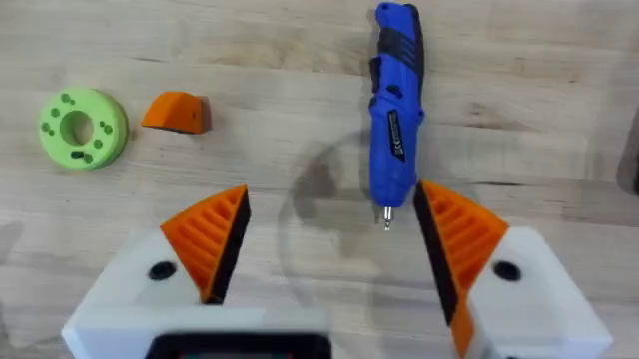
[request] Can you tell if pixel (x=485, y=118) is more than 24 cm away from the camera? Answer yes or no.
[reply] yes
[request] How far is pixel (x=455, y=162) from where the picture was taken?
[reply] 39.5 cm
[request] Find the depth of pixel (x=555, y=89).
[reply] 38.8 cm
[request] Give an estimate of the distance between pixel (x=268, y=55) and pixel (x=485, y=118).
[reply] 24.6 cm
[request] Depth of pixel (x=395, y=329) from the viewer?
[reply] 40.5 cm
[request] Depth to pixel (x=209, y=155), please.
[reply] 40.7 cm
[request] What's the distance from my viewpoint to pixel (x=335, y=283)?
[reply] 40.6 cm
